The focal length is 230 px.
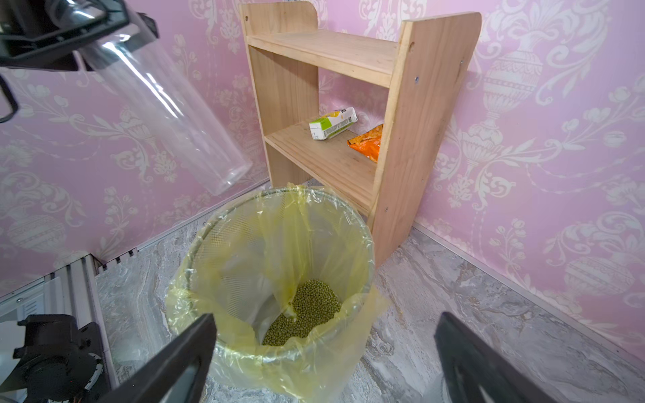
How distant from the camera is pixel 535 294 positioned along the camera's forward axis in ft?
1.734

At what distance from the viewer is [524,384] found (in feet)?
0.193

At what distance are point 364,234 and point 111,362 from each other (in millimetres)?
535

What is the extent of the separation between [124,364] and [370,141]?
643mm

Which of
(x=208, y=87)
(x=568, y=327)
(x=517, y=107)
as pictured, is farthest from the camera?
(x=208, y=87)

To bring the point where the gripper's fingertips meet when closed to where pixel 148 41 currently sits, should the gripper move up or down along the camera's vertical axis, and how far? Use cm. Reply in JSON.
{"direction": "up", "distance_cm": 18.3}

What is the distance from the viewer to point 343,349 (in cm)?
22.7

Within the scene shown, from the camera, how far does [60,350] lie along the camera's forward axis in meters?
0.337

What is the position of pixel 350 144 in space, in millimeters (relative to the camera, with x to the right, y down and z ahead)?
(65, -117, 538)

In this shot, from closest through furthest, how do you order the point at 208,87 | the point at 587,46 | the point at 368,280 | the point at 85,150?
the point at 368,280, the point at 587,46, the point at 85,150, the point at 208,87

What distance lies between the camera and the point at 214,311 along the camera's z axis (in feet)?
0.806

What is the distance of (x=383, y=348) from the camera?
1.472 ft

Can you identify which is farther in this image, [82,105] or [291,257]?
[82,105]

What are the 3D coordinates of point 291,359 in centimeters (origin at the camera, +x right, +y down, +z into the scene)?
(-2.8, 13.6, 20.4)

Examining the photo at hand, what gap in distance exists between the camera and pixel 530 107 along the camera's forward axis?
1.324 ft

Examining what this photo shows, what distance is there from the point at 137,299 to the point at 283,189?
17.89 inches

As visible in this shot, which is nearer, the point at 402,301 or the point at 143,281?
the point at 402,301

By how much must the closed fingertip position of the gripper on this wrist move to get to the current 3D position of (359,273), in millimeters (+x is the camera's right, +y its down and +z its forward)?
(50, 46, 216)

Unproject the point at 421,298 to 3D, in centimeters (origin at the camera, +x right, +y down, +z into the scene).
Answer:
(22.7, 21.5, 52.0)

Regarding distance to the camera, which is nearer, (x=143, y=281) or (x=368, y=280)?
(x=368, y=280)

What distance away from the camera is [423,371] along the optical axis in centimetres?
42.1

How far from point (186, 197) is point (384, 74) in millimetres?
694

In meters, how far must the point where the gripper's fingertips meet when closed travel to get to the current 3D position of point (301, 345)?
0.140

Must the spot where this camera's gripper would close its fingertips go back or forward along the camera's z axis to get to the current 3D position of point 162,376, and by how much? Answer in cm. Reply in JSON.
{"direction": "back", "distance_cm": 2.6}

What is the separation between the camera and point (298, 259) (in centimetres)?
44.8

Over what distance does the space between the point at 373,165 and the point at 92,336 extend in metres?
0.671

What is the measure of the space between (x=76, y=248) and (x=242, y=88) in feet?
1.947
